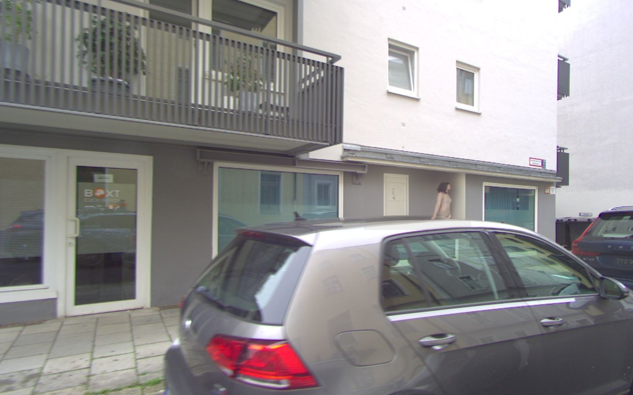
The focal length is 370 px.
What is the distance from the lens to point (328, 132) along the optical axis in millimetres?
4889

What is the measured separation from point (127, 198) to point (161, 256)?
90cm

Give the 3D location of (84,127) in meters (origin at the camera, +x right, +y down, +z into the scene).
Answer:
(-2.89, -0.84, 4.66)

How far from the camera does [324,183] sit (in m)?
6.90

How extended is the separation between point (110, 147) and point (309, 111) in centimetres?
269

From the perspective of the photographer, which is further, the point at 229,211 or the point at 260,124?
the point at 229,211

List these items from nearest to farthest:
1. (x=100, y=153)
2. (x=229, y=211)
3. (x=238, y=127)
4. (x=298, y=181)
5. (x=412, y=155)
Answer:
1. (x=238, y=127)
2. (x=100, y=153)
3. (x=229, y=211)
4. (x=298, y=181)
5. (x=412, y=155)

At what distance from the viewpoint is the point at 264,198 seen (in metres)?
6.32

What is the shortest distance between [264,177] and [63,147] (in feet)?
9.25

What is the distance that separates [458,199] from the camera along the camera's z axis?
8.37 m

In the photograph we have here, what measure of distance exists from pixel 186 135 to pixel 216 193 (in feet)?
3.26

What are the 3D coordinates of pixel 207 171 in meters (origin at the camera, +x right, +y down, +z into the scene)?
(-1.63, -0.38, 5.55)

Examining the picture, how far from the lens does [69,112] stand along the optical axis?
136 inches

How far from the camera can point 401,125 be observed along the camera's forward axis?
749 cm

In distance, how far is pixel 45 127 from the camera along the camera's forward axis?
446 cm

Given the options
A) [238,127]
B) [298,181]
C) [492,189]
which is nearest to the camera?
[238,127]

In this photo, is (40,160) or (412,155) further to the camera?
(412,155)

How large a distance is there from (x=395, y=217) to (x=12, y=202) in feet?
20.1

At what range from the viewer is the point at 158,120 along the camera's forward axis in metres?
3.90

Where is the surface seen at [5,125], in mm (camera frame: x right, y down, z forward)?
(-3596, -797, 4340)

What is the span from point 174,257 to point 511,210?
330 inches

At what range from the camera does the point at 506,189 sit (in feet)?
31.6

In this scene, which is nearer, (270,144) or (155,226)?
(155,226)
